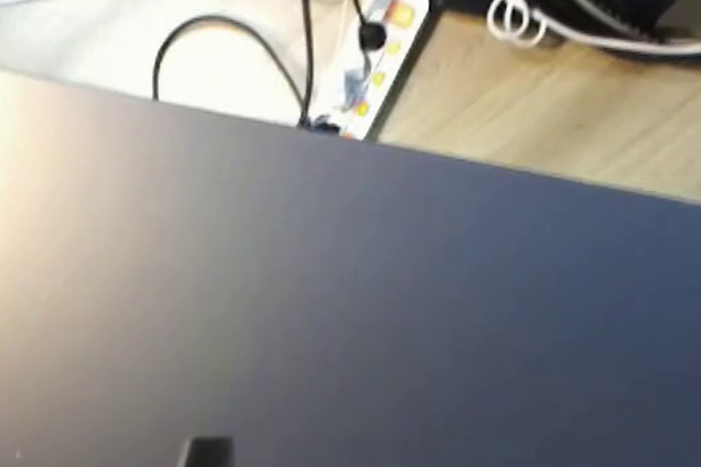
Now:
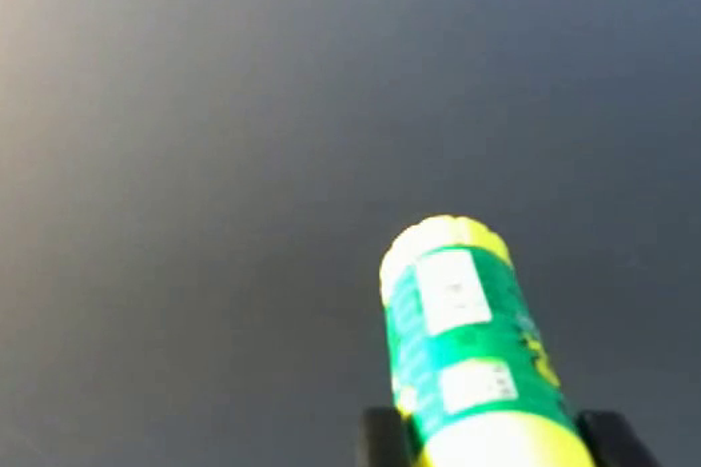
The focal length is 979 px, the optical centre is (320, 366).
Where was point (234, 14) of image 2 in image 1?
[466, 250]
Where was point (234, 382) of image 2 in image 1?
[435, 459]
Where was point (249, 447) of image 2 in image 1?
out of view
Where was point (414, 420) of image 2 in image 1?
moved
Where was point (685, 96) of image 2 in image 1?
out of view
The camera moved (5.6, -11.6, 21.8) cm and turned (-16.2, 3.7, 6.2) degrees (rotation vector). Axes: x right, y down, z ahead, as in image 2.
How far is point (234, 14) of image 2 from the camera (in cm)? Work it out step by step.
Match in image 1: (466, 250)
Lens distortion: small
Without the rotation = (466, 250) rotated by (16.2, -3.7, -6.2) degrees = (381, -59)
Shift in x = 381 - 234 = 147 px
Pixels from centre = 381 - 320 = 61 px
Depth = (focal length * move right - pixels from centre * move ahead) / shift = (979 * 5.6 - 61 * 21.8) / 147 = (5482.4 - 1329.8) / 147 = 4152.6 / 147 = 28.2 cm
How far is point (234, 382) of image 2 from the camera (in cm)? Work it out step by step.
Match in image 1: (435, 459)
Lens distortion: small
Without the rotation = (435, 459) rotated by (16.2, -3.7, -6.2) degrees = (367, 171)
Shift in y = 171 - 382 = -211 px
Pixels from centre = 171 - 366 = -195 px
Depth = (focal length * move down - pixels from centre * move ahead) / shift = (979 * (-11.6) - (-195) * 21.8) / (-211) = (-11356.4 - (-4251)) / (-211) = -7105.4 / (-211) = 33.7 cm
